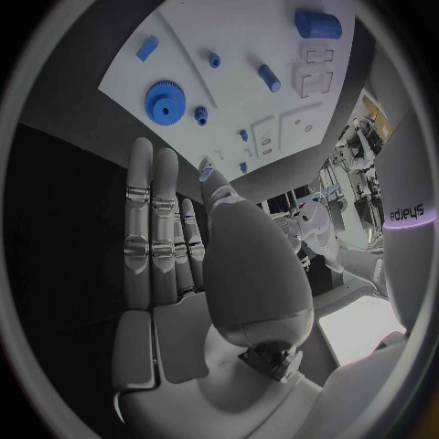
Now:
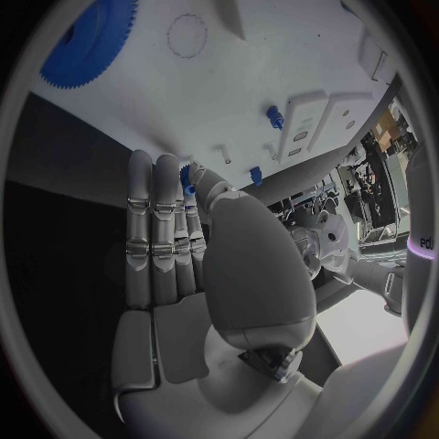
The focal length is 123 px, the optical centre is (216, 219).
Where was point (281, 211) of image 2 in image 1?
[287, 210]
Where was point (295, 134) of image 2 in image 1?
[262, 141]
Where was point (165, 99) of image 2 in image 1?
[193, 132]
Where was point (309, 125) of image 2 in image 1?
[269, 135]
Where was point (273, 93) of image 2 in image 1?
[240, 124]
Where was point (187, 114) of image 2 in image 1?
[202, 137]
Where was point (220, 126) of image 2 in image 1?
[217, 141]
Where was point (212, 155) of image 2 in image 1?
[214, 155]
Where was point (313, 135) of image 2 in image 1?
[278, 140]
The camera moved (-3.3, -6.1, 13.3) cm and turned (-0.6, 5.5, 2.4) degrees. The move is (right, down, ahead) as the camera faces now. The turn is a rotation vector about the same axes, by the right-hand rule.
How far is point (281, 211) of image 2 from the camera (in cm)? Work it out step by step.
In image 1: (287, 210)
Lens distortion: too large to triangulate
Depth ≈ 156.4 cm
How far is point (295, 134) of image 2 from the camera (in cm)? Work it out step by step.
In image 1: (262, 141)
Lens distortion: too large to triangulate
Depth ≈ 13.2 cm
